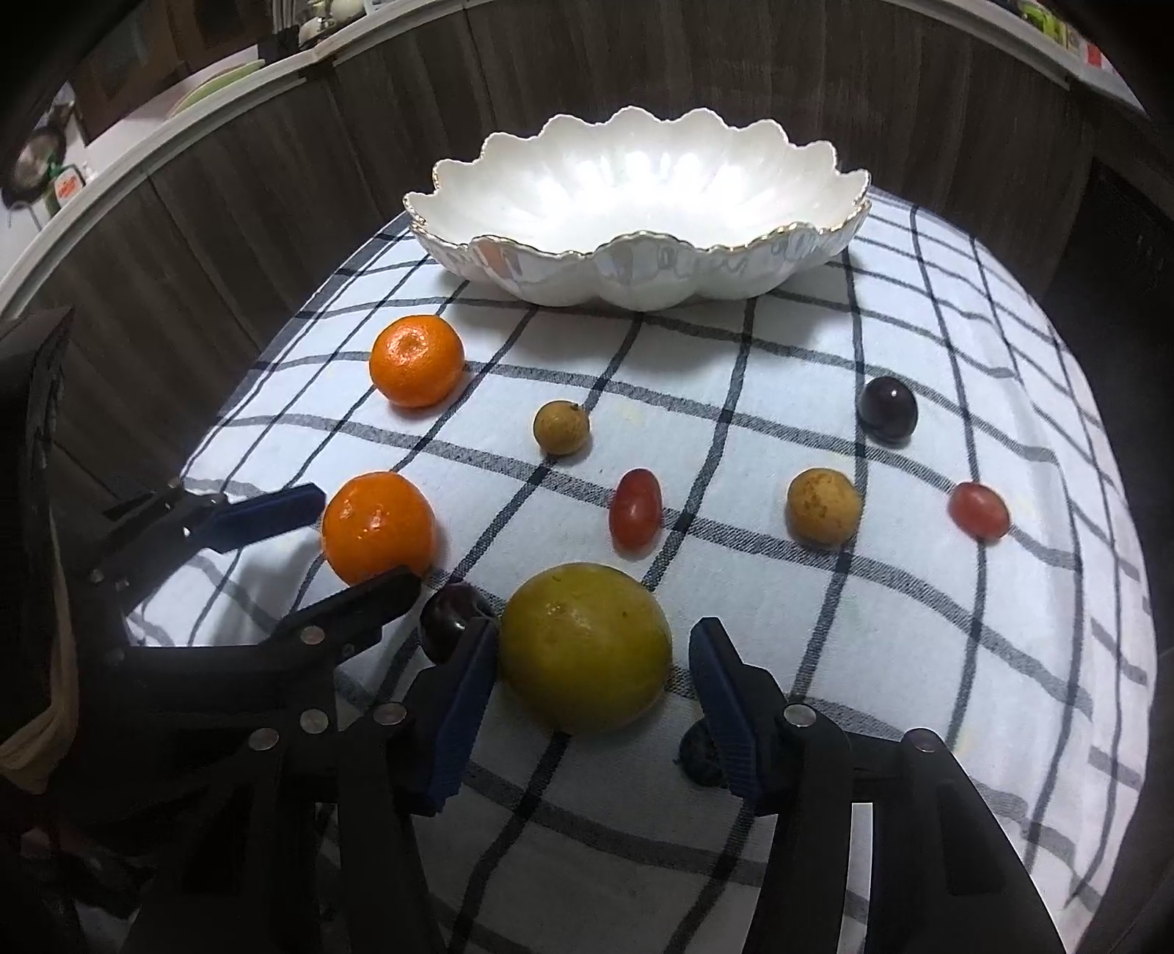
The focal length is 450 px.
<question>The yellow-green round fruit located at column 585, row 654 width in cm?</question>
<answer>Around 4.1 cm.</answer>
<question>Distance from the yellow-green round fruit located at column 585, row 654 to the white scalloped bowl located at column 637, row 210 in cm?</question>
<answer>Around 31.6 cm.</answer>
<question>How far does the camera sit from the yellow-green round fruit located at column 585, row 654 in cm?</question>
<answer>Around 9.7 cm.</answer>
